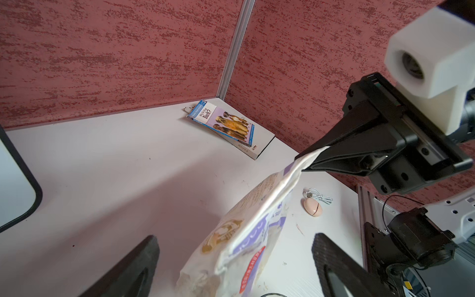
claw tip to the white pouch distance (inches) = 1
